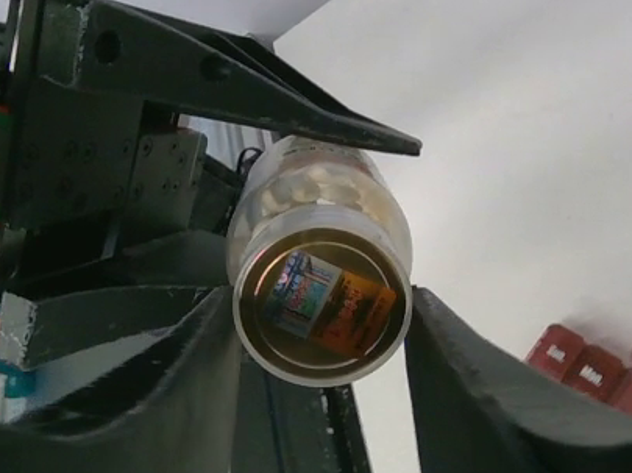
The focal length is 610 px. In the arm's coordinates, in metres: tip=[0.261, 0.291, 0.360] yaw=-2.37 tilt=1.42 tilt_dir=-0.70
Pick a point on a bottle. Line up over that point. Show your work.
Bottle: pixel (317, 241)
Where the gripper would land: (325, 297)
Gap right in the image: about 0.013 m
Gap up in the image: about 0.003 m
Image right, in the arm's axes = (cos(yaw), sin(yaw)) = (cos(-2.37), sin(-2.37)) = (-0.717, -0.697)
Image up, in the arm's axes = (-sin(yaw), cos(yaw)) = (0.697, -0.717)
Move = gap right * image right + gap up * image up = 0.013 * (-0.717, -0.697) + 0.003 * (0.697, -0.717) = (-0.007, -0.011) m
Target = tip + move = (0.261, 0.291) + (-0.007, -0.011) = (0.254, 0.280) m
Distance to move = sqrt((-0.007)^2 + (-0.011)^2) = 0.013 m
Lined up before the move (within 0.02 m)? 0.013 < 0.02, so yes
